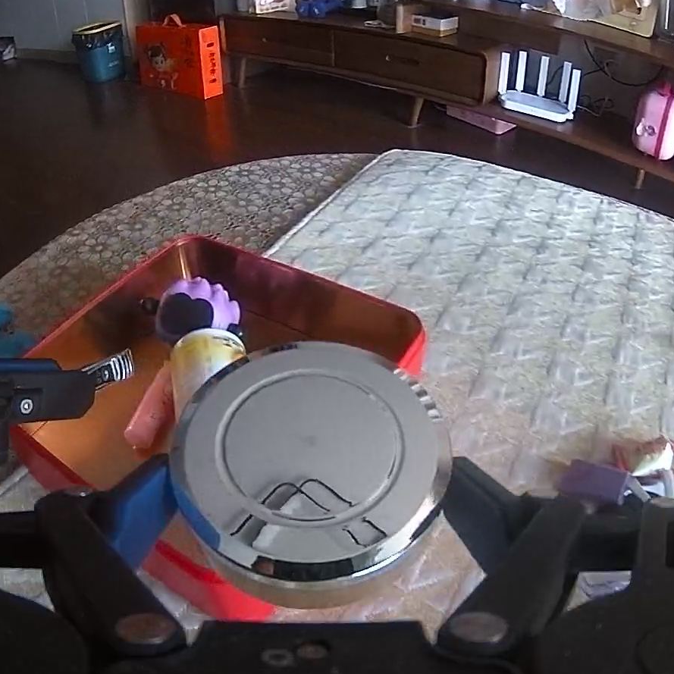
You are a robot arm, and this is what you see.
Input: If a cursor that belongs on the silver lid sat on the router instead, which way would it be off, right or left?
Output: right
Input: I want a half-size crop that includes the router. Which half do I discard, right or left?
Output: left
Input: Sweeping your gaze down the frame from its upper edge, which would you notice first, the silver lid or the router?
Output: the router
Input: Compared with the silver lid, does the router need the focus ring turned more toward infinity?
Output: yes
